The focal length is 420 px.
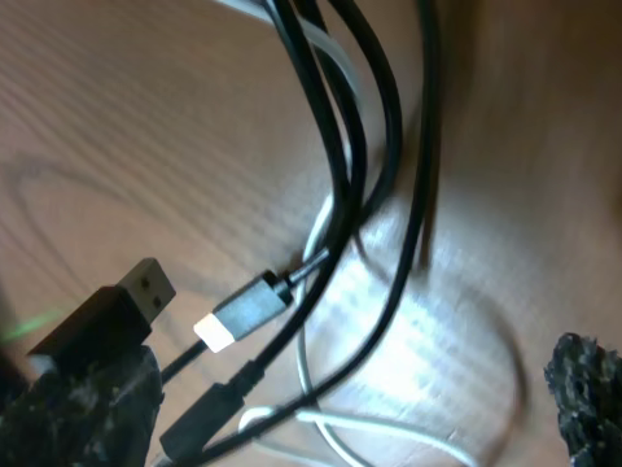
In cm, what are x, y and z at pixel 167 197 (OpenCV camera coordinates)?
(-6.6, -1.7, 20.1)

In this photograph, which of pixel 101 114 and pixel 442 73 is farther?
pixel 101 114

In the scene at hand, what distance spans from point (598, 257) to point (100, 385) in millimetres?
133

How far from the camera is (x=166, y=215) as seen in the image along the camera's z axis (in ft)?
0.669

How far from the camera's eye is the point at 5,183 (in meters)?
0.261

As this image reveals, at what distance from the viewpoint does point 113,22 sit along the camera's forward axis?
0.187 metres

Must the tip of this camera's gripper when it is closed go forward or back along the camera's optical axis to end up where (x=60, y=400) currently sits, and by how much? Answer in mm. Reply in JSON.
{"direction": "back", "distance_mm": 24}

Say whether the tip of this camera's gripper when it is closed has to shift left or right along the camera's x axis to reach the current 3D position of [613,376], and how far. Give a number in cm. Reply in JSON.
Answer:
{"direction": "right", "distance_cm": 4.5}

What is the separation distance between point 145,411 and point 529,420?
0.423ft

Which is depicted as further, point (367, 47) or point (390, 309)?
point (390, 309)

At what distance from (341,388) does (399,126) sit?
0.113m

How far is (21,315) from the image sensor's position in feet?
0.978

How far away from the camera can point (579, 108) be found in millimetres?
112

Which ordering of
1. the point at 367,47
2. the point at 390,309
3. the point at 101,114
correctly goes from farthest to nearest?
the point at 101,114 > the point at 390,309 > the point at 367,47

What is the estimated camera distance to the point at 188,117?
0.595 feet

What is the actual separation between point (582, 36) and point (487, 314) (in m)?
0.089

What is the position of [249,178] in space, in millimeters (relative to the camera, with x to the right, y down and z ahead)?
(-25, -23, 175)

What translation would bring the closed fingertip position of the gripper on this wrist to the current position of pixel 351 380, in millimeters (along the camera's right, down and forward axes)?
(10, 28, 83)

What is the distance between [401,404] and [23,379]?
0.961ft

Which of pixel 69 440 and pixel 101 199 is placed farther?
pixel 101 199

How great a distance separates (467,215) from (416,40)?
58mm

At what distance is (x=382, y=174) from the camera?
0.474ft

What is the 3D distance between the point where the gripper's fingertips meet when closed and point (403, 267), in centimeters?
6.5

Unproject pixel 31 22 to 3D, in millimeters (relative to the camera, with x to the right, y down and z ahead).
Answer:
(-134, -102, 212)

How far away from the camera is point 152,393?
91mm

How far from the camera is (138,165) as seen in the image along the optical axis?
0.204 metres

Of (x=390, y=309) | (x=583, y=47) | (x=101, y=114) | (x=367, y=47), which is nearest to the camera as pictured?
(x=583, y=47)
